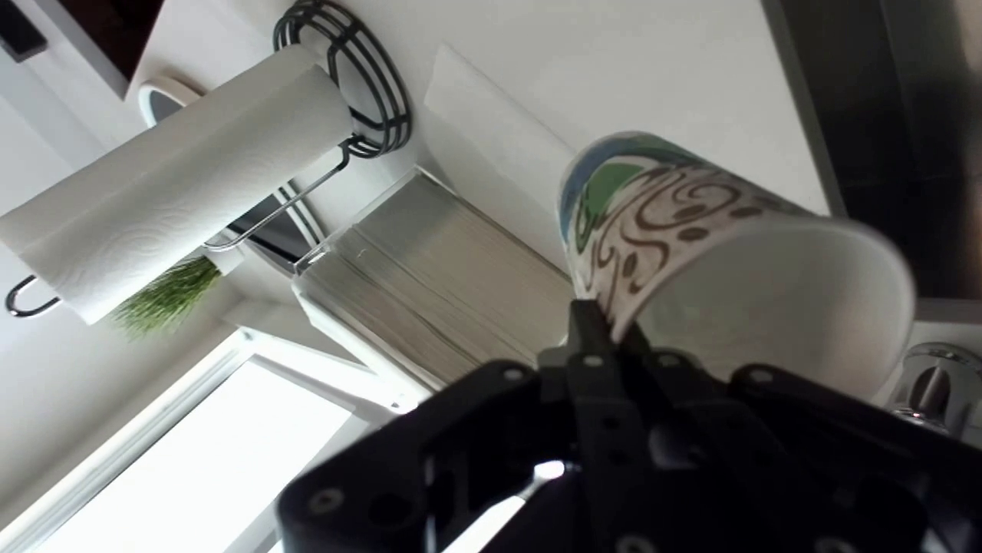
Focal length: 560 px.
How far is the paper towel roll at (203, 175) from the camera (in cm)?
45.6
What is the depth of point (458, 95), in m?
0.491
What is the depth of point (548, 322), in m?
0.538
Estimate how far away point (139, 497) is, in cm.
144.6
